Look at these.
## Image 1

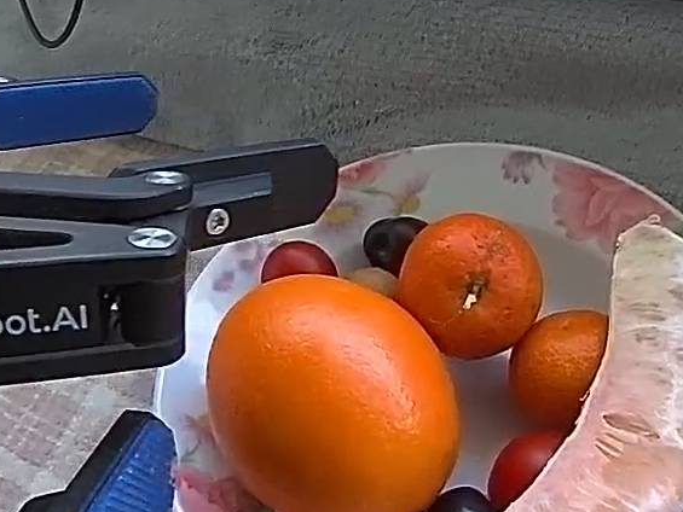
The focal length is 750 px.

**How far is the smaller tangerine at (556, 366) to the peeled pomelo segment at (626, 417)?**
approximately 28 millimetres

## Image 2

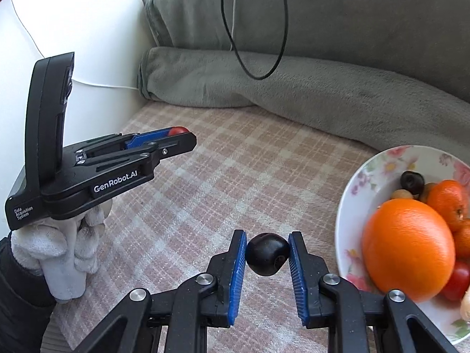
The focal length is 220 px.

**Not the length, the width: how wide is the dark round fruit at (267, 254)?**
approximately 22 millimetres

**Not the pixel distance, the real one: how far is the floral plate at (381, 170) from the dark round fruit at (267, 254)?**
approximately 130 millimetres

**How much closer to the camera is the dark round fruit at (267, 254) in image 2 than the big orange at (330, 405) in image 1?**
60 millimetres

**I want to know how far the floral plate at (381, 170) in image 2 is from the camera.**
approximately 175 millimetres

